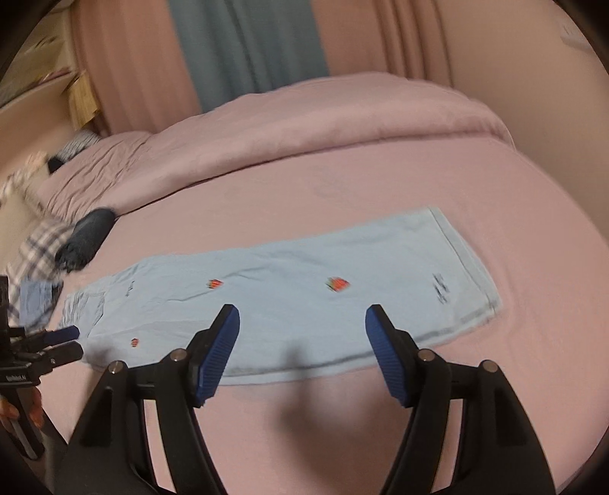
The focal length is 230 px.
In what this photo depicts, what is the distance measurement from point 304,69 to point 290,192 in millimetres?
819

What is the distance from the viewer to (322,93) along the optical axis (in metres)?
0.607

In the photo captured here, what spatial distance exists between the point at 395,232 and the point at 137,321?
32.0 cm

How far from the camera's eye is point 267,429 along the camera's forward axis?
12.5cm

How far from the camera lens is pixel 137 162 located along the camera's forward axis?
806mm

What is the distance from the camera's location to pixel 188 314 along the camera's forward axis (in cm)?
21.6

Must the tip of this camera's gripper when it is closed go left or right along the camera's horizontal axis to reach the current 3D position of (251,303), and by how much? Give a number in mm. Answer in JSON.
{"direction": "left", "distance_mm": 52}

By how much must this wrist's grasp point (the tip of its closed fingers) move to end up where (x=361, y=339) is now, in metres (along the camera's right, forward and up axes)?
(0.042, 0.034, -0.035)

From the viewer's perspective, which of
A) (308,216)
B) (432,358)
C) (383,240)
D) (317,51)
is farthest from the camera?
(317,51)

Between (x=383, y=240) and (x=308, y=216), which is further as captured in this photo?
(x=308, y=216)

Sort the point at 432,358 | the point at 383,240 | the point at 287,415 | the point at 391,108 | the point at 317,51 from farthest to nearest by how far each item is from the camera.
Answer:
the point at 317,51
the point at 391,108
the point at 383,240
the point at 287,415
the point at 432,358

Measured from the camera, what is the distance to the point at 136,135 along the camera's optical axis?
0.936 metres

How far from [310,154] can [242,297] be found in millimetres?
307

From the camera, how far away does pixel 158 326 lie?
0.213 metres

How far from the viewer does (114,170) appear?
29.63 inches

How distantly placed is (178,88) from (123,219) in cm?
84.7

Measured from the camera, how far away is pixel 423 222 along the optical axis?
23.5 cm

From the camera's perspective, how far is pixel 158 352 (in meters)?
0.188

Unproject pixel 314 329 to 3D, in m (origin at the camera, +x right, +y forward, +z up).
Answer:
(0.007, 0.178, -0.067)

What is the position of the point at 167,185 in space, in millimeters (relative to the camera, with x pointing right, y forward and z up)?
(-319, 464, 139)

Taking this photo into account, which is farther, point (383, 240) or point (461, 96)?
point (461, 96)

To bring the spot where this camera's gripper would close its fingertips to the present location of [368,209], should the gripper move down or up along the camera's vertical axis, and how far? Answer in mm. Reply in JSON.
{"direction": "up", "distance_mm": 80}

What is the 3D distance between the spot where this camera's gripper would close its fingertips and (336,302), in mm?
69

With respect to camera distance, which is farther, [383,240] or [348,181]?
[348,181]

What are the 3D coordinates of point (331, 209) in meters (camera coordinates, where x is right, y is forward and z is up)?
(0.034, 0.296, 0.045)

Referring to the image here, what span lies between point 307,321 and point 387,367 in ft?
0.355

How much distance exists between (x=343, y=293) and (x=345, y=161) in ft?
0.850
